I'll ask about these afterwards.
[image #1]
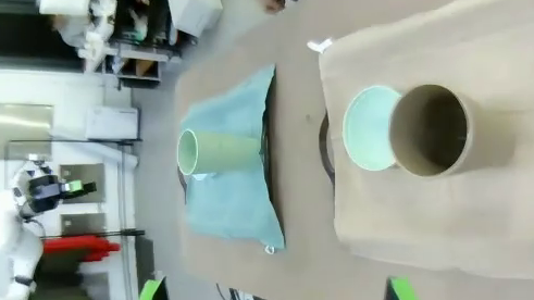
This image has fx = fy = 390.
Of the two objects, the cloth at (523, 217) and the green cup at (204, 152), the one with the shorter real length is the green cup.
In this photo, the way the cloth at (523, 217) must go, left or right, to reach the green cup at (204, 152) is left.
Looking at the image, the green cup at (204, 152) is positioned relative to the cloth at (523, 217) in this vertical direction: up.
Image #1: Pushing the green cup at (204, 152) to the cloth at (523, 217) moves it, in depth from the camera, closer
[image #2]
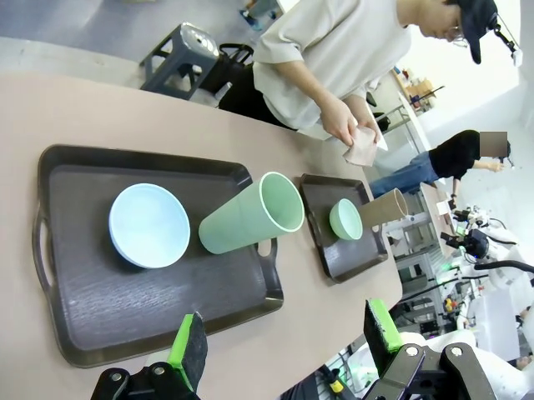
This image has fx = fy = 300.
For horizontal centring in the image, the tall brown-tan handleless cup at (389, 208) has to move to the left.
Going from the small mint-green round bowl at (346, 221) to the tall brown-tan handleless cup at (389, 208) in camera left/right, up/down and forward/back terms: 128 mm to the right, 36 mm up and 8 mm back.
